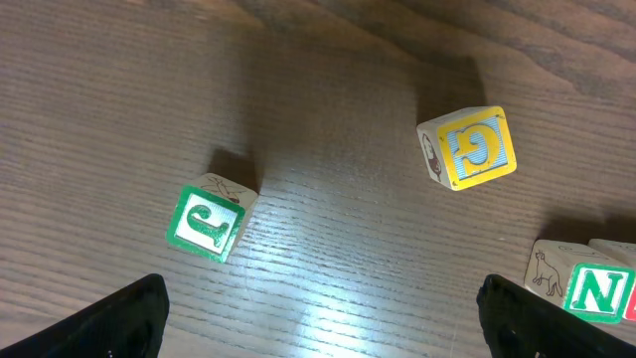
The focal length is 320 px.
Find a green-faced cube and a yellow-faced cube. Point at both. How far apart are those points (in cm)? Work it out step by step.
Green-faced cube: at (215, 205), depth ~ 14.4 cm
Yellow-faced cube: at (464, 137), depth ~ 13.8 cm
Gap across the image ~ 11.3 cm
Depth gap = 14.4 - 13.8 = 0.6 cm
Total distance = sqrt(gap across the image**2 + depth gap**2) = sqrt(11.3**2 + 0.6**2) = 11.3 cm
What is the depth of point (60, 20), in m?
0.159
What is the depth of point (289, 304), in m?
0.186
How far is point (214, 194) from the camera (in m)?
0.144
